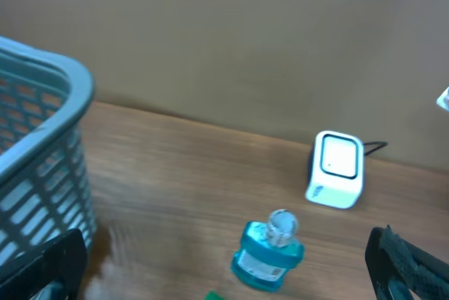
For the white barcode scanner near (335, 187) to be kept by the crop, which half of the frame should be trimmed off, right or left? Left
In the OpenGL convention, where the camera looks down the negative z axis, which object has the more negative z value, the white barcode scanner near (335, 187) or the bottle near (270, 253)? The white barcode scanner
